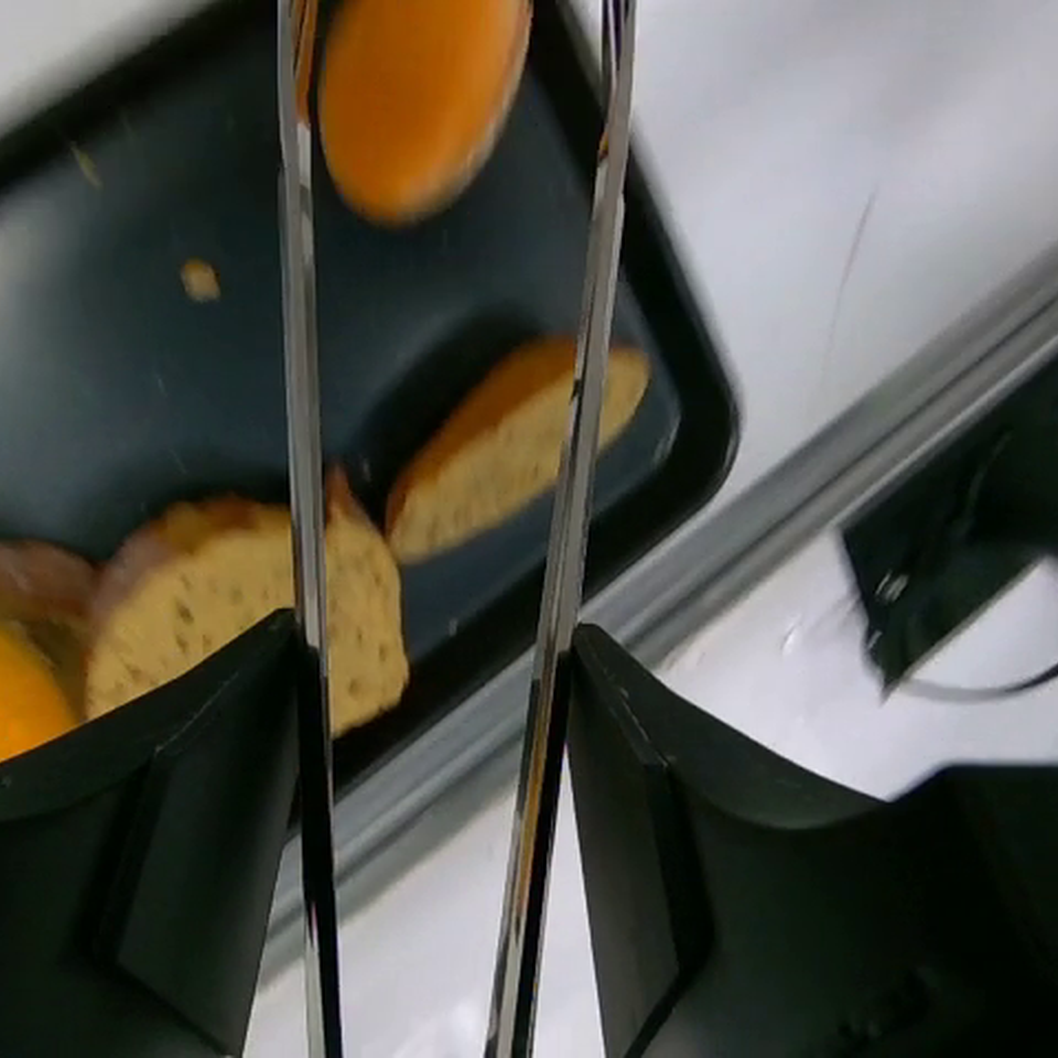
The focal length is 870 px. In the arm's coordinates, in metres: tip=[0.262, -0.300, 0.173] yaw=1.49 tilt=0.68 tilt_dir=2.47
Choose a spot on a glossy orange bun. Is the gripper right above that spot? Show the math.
Glossy orange bun: at (419, 76)
Where the gripper would land: (251, 439)
Offset right in the image: about 0.044 m
Offset up in the image: about 0.107 m
Image right, in the arm's axes = (cos(yaw), sin(yaw)) = (cos(1.49), sin(1.49)) = (0.081, 0.997)
Image up, in the arm's axes = (-sin(yaw), cos(yaw)) = (-0.997, 0.081)
Move = offset right * image right + offset up * image up = 0.044 * (0.081, 0.997) + 0.107 * (-0.997, 0.081) = (-0.103, 0.053) m
New position = tip + move = (0.262, -0.300) + (-0.103, 0.053) = (0.159, -0.247) m
Distance to move = sqrt((-0.103)^2 + 0.053^2) = 0.116 m
Lined up (within 0.02 m)? 0.116 >= 0.02, so no
